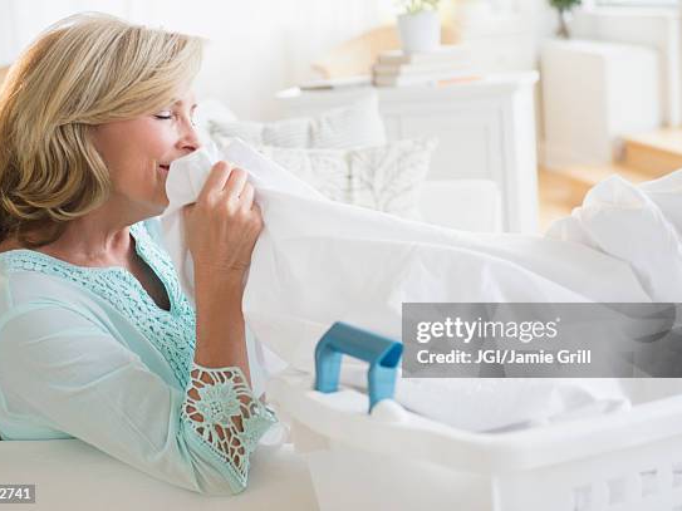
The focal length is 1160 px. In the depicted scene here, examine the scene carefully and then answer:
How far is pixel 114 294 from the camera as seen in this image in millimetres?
1559

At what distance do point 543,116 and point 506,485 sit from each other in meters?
5.98

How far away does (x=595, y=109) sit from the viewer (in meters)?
6.08

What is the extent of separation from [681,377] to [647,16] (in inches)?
204

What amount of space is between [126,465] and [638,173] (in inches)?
186

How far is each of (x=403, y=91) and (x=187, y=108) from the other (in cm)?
243

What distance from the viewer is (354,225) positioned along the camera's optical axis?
122cm

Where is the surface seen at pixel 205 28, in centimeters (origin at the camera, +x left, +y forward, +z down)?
(68, 580, -114)

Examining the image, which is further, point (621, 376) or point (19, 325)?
point (19, 325)

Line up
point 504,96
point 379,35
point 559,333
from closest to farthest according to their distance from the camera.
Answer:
point 559,333
point 504,96
point 379,35

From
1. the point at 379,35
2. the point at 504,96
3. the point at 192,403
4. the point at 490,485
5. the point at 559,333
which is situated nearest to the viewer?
the point at 490,485

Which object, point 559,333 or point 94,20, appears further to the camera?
point 94,20

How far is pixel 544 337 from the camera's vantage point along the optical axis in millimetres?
1079

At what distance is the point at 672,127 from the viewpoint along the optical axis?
5989 millimetres

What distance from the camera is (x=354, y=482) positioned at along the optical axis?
41.1 inches

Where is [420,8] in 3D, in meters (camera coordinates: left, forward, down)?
(-0.28, 4.11, -0.87)

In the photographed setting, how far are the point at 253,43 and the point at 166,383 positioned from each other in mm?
4693

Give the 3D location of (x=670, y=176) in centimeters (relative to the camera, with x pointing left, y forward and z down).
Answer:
(-33, 118, -8)

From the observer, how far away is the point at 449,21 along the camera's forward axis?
6415mm

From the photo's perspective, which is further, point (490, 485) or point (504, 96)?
point (504, 96)

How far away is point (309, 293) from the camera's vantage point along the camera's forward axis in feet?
3.81

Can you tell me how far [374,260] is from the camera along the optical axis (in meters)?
1.13

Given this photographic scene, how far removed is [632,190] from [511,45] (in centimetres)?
557
